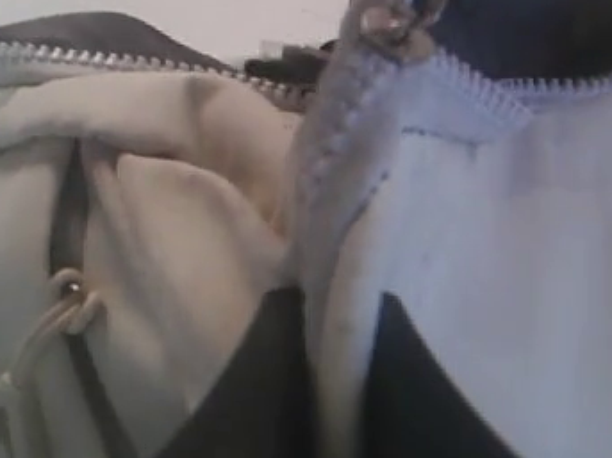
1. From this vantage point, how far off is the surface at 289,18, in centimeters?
Around 37.6 centimeters.
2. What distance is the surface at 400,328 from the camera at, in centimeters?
It's roughly 10.4 centimeters from the lens.
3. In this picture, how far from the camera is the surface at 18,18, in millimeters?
Close to 341 millimeters.
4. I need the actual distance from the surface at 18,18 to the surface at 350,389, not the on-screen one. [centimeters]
approx 29.1 centimeters
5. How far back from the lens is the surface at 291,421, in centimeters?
Close to 8.8 centimeters.
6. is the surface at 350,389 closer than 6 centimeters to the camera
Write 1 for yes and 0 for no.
0
